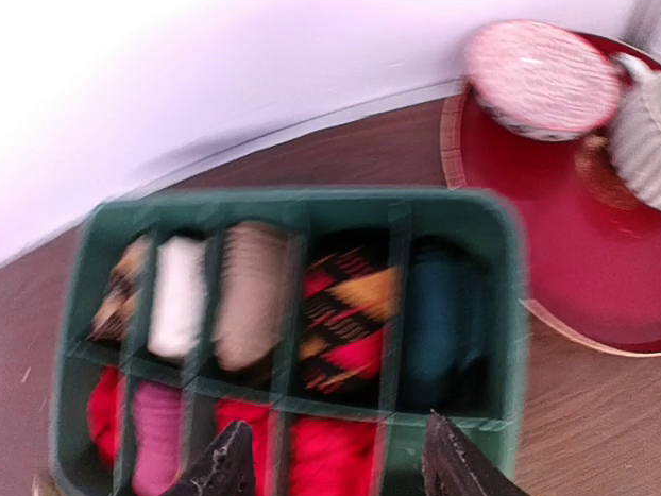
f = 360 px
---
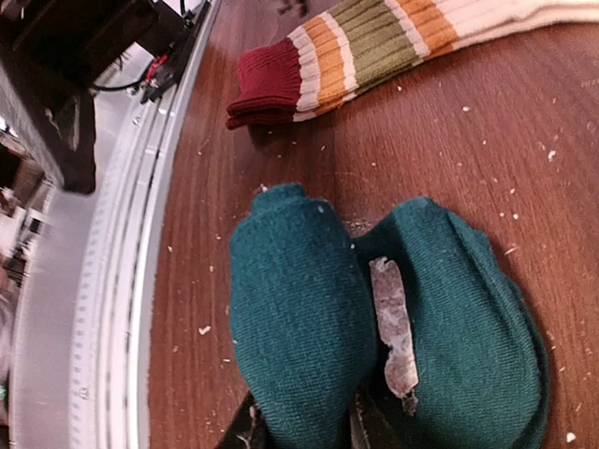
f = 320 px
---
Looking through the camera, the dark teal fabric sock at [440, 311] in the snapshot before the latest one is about 195 mm away.
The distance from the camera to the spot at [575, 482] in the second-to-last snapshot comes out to 179 mm.
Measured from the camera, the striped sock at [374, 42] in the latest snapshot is 137 mm away.
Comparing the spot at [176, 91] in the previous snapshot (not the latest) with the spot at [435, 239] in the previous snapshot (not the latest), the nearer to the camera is the spot at [435, 239] in the previous snapshot (not the latest).
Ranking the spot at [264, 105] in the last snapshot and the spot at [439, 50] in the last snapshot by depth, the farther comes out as the spot at [264, 105] in the last snapshot.
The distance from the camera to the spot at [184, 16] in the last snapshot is 356 mm.
